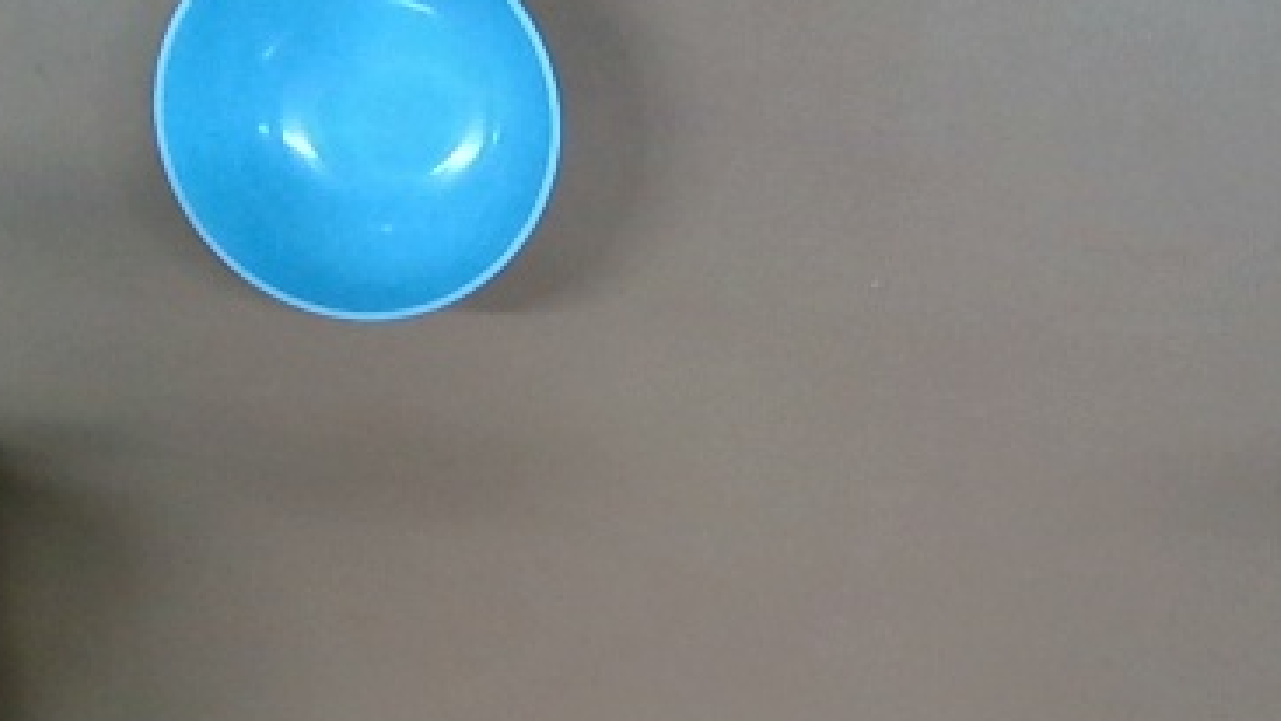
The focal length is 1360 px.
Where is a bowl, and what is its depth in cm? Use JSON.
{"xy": [351, 78], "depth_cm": 49.0}
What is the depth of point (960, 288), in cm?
52.2
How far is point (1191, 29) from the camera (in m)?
0.495
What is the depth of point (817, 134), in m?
0.506
